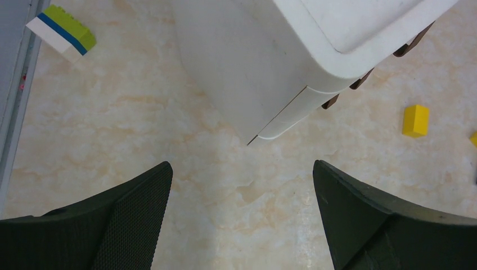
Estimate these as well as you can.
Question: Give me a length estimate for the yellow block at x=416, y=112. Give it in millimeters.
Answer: approximately 56 millimetres

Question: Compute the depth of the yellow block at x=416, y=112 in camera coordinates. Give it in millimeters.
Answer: approximately 405 millimetres

